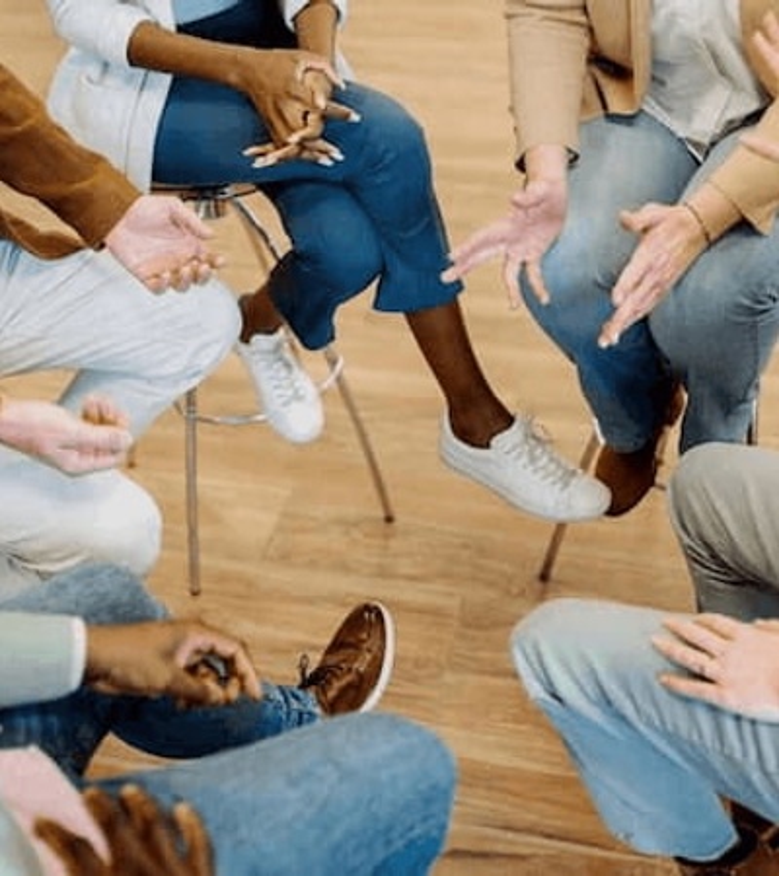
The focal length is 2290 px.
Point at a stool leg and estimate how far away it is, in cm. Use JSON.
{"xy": [191, 493], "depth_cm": 329.1}
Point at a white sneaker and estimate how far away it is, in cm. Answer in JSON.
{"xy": [528, 474], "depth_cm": 320.3}
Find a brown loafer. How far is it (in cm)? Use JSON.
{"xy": [635, 464], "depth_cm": 321.7}
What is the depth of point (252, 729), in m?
2.717
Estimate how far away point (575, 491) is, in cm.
319.1
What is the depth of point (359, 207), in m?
3.083
